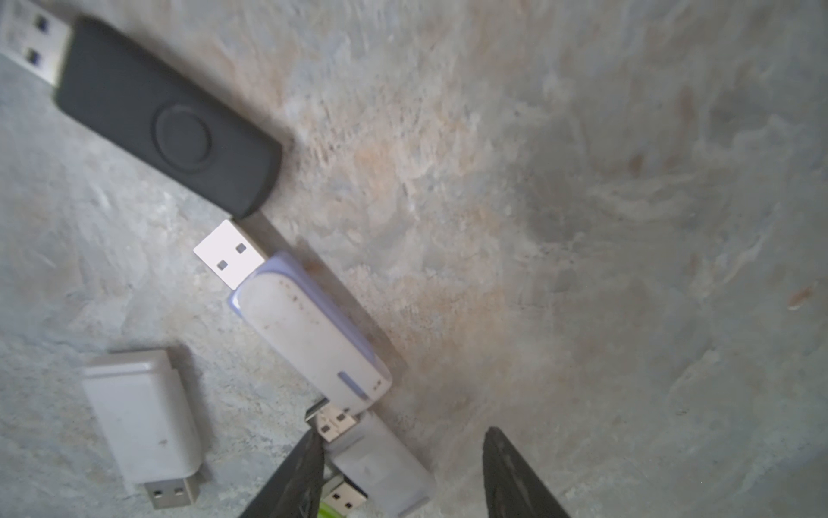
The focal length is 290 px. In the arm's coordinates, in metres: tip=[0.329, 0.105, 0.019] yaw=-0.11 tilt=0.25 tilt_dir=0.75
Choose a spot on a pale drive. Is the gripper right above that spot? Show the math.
Pale drive: pixel (386, 465)
Going straight down, the gripper lands at: (399, 421)
Gap right in the image ≈ -0.006 m
Gap up in the image ≈ -0.013 m
Image right, in the arm's axes = (cos(yaw), sin(yaw)) = (cos(-0.11), sin(-0.11)) = (0.994, -0.110)
Image up, in the arm's axes = (-sin(yaw), cos(yaw)) = (0.110, 0.994)
Move = gap right × image right + gap up × image up = -0.006 × (0.994, -0.110) + (-0.013) × (0.110, 0.994) = (-0.007, -0.012) m
New position = tip + move = (0.329, 0.105) + (-0.007, -0.012) = (0.322, 0.093) m
Length of the move = √((-0.007)² + (-0.012)²) = 0.014 m
Lined up (within 0.02 m)? 0.014 < 0.02, so yes
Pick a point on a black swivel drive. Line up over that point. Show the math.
Black swivel drive: pixel (170, 121)
Going straight down, the gripper lands at: (399, 421)
Gap right in the image ≈ -0.051 m
Gap up in the image ≈ 0.087 m
Image right, in the arm's axes = (cos(yaw), sin(yaw)) = (cos(-0.11), sin(-0.11)) = (0.994, -0.110)
Image up, in the arm's axes = (-sin(yaw), cos(yaw)) = (0.110, 0.994)
Move = gap right × image right + gap up × image up = -0.051 × (0.994, -0.110) + 0.087 × (0.110, 0.994) = (-0.041, 0.092) m
New position = tip + move = (0.329, 0.105) + (-0.041, 0.092) = (0.288, 0.197) m
Length of the move = √((-0.041)² + 0.092²) = 0.101 m
Lined up already (within 0.02 m)? 0.101 ≥ 0.02, so no
